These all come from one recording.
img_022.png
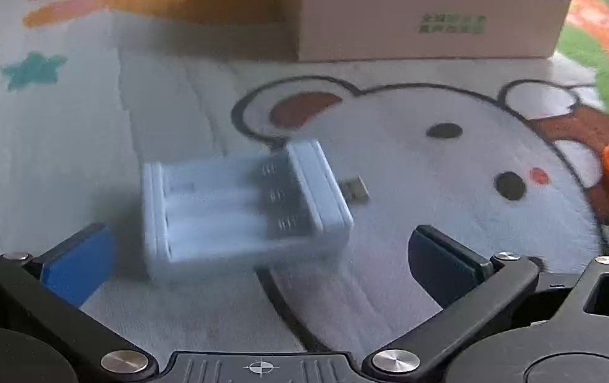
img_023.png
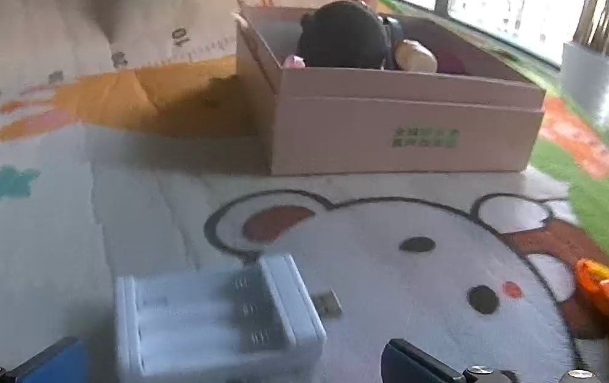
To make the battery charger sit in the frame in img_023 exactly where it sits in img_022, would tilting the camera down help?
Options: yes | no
yes
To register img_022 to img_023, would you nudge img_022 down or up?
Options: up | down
down
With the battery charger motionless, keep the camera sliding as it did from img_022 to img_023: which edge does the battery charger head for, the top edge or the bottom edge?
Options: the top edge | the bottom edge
the bottom edge
